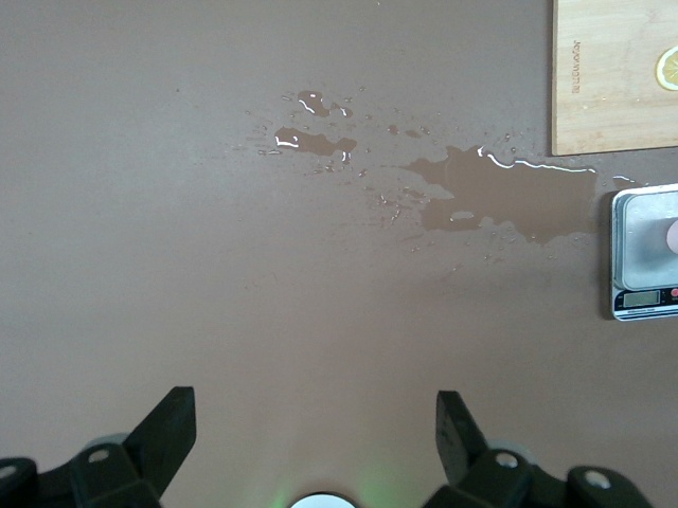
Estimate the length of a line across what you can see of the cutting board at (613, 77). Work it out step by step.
True span ~ 14.1 cm
Edges: (553, 77), (655, 77)
Span in pixels = 655 - 553 = 102 px
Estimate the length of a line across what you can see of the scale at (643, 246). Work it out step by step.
True span ~ 20.3 cm
Edges: (644, 187), (644, 318)
Span in pixels = 318 - 187 = 131 px
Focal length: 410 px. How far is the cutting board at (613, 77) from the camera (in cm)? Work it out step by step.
Distance from the camera = focal length * true span / span in pixels = 410 * 14.1 / 102 = 56.7 cm
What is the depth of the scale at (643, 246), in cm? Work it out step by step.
Distance from the camera = focal length * true span / span in pixels = 410 * 20.3 / 131 = 63.5 cm
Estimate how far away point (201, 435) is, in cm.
70.3
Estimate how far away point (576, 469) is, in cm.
10.4
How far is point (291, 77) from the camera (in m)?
0.594
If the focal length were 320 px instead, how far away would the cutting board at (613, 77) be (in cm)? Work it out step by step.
Distance from the camera = focal length * true span / span in pixels = 320 * 14.1 / 102 = 44.2 cm
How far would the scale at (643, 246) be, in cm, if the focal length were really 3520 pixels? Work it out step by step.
Distance from the camera = focal length * true span / span in pixels = 3520 * 20.3 / 131 = 545.5 cm
